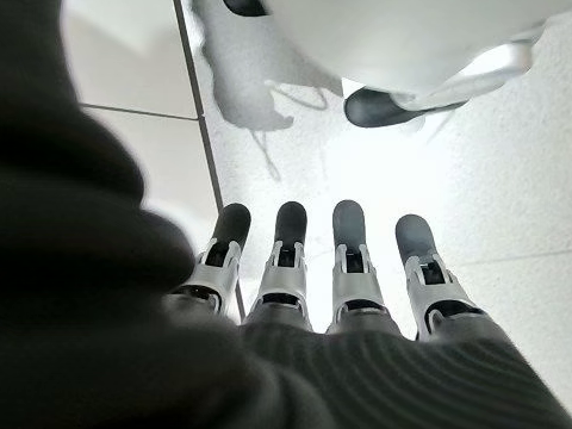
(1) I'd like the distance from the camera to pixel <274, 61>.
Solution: Roughly 539 mm
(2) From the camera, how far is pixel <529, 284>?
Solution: Roughly 558 mm
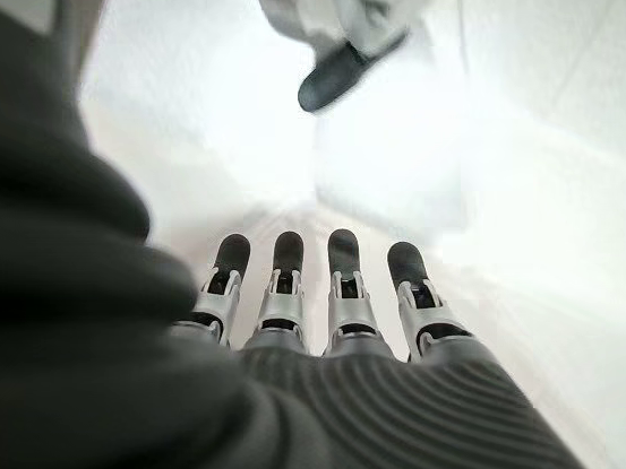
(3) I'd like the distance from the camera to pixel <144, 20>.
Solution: Roughly 507 mm
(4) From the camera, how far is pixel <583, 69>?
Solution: Roughly 498 mm
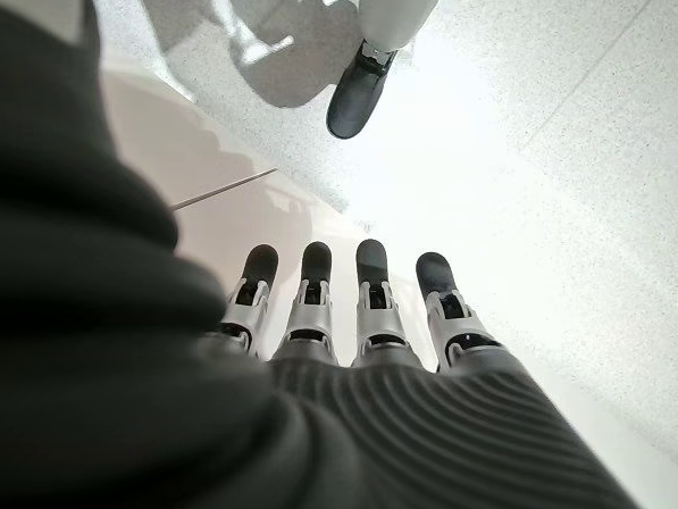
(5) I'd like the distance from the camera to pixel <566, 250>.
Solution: Roughly 599 mm
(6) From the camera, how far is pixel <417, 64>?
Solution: Roughly 514 mm
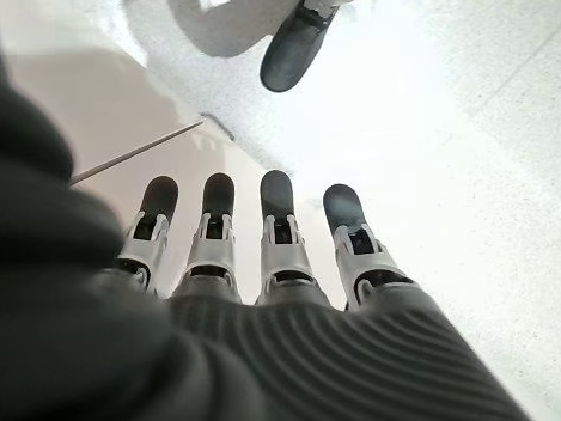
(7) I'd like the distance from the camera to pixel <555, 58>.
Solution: Roughly 539 mm
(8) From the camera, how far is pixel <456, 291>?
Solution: Roughly 619 mm
